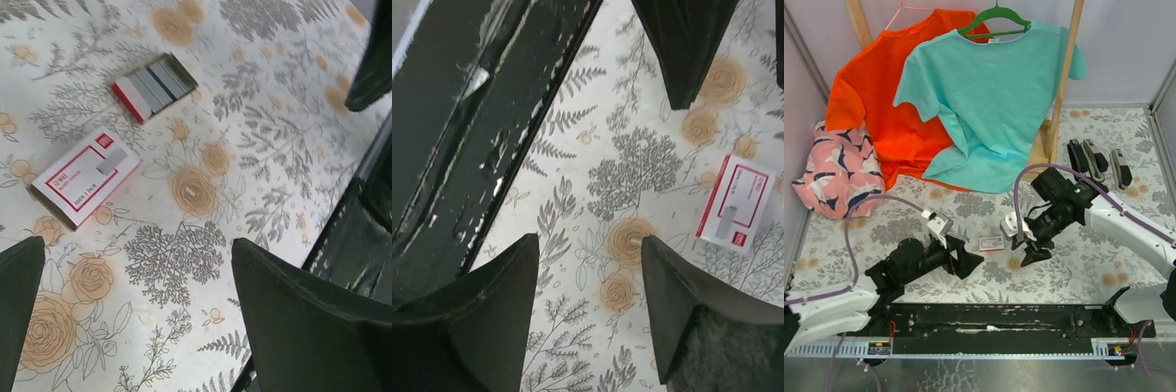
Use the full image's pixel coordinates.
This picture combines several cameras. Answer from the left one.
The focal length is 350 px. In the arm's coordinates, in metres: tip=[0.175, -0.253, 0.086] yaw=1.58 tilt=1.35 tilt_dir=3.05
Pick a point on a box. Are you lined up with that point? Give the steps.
Box: at (83, 175)
Where the gripper would land, going straight down: (89, 281)
Error right in the image ~ -0.012 m
Error up in the image ~ 0.063 m
Image right, in the arm's axes = (cos(yaw), sin(yaw)) = (cos(1.58), sin(1.58)) = (-0.009, 1.000)
Image up, in the arm's axes = (-sin(yaw), cos(yaw)) = (-1.000, -0.009)
Move = error right * image right + error up * image up = -0.012 * (-0.009, 1.000) + 0.063 * (-1.000, -0.009) = (-0.063, -0.013) m
Target = tip + move = (0.175, -0.253) + (-0.063, -0.013) = (0.112, -0.266) m
Distance to move = sqrt((-0.063)**2 + (-0.013)**2) = 0.064 m
Lined up (within 0.02 m)? 0.064 >= 0.02, so no
